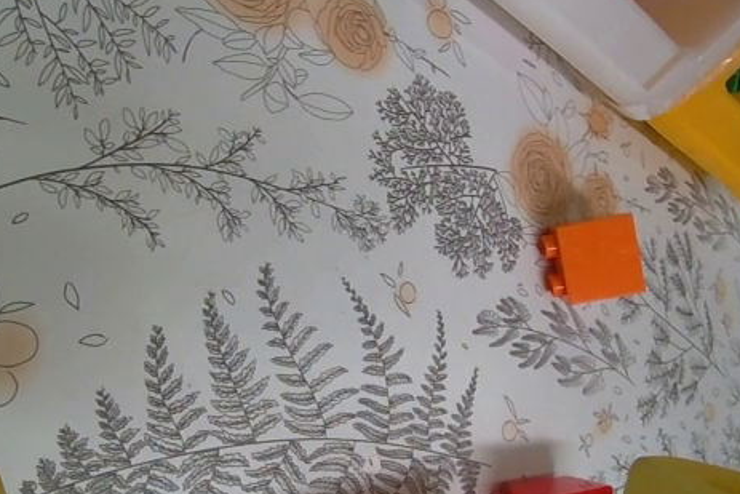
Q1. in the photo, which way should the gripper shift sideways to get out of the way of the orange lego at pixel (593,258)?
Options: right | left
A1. left

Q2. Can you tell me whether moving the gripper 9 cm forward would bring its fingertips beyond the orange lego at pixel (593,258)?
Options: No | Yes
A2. No

